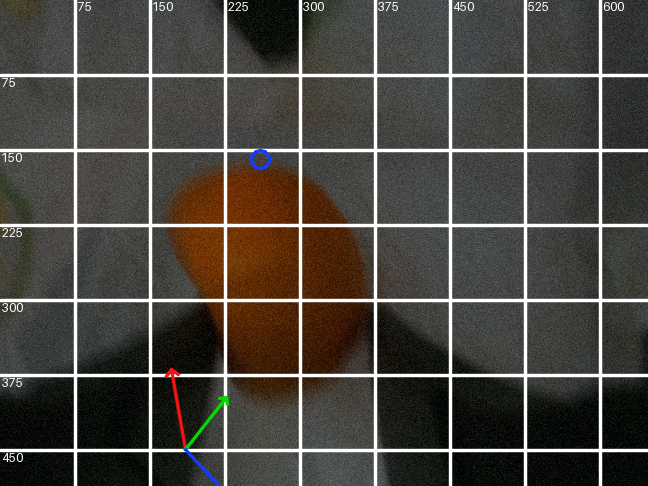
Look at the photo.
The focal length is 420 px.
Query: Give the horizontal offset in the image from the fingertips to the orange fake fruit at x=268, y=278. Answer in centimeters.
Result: 0.5 left
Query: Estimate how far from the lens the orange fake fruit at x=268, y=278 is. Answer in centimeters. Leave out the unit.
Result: 12.5
